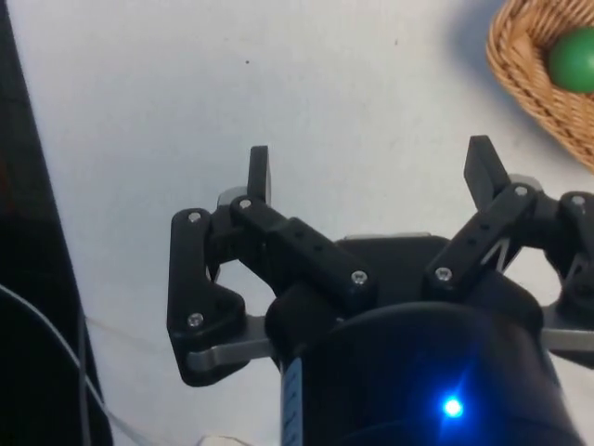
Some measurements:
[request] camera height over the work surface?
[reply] 16.7 inches.
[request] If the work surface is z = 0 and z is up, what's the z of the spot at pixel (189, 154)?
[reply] 0.0 inches.
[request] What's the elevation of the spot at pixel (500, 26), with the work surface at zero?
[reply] 2.4 inches.
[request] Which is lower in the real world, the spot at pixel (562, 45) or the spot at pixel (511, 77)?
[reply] The spot at pixel (562, 45).
